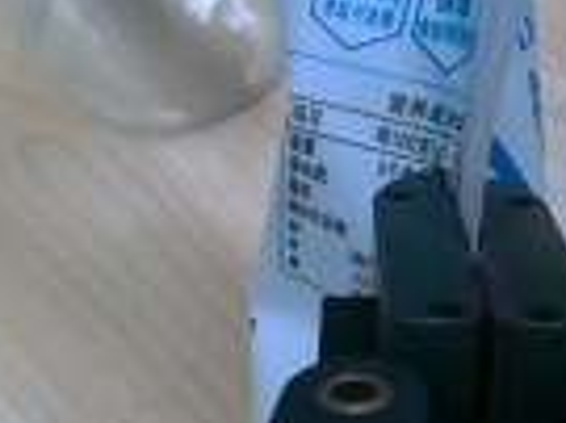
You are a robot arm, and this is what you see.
Query: Which lies at the greater depth: the spot at pixel (408, 31) or the spot at pixel (228, 320)?
Result: the spot at pixel (228, 320)
Query: Depth of the spot at pixel (459, 404) from the viewer? In cm, please. Round it.
Result: 8 centimeters
Query: Along the viewing direction, how far away is the spot at pixel (480, 169)? In cm, please. Round it.
Result: 12 centimeters
Query: What distance separates the spot at pixel (475, 228) from the camera? In cm, please. Round it.
Result: 11 centimeters
